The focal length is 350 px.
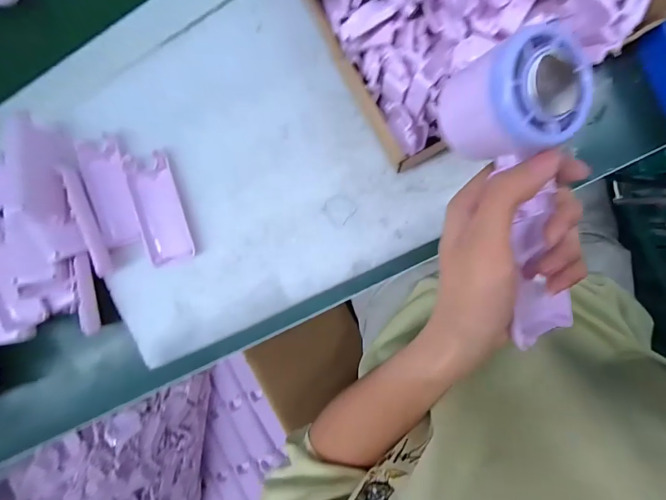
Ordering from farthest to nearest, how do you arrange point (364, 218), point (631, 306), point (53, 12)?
point (53, 12) > point (631, 306) > point (364, 218)

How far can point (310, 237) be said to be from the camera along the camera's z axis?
0.331 m

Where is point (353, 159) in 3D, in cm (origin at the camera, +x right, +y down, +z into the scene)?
(2.0, -8.3, 32.0)

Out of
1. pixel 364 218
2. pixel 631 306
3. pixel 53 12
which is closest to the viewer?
pixel 364 218

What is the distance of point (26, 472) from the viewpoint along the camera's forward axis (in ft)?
1.650

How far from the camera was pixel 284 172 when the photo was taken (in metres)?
0.332

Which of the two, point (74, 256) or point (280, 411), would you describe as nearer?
point (74, 256)

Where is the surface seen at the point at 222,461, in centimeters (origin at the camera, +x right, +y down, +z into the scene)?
(-18.1, 35.0, 61.5)

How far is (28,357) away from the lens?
1.394 feet

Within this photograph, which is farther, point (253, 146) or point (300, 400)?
point (300, 400)

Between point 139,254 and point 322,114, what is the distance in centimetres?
22.0

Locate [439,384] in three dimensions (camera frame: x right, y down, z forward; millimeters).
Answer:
(69, 86, 224)

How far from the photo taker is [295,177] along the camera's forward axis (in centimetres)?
33.1

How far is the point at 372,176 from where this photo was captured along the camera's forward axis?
318mm

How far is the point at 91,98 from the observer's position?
355 mm

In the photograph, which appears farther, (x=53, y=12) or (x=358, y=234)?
(x=53, y=12)

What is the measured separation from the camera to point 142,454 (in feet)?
1.587

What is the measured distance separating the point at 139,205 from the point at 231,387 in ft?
1.176

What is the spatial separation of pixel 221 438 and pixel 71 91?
0.530 metres

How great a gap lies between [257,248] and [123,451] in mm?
340

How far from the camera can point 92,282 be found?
14.52 inches

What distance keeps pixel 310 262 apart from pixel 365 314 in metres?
0.227

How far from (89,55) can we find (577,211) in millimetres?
442
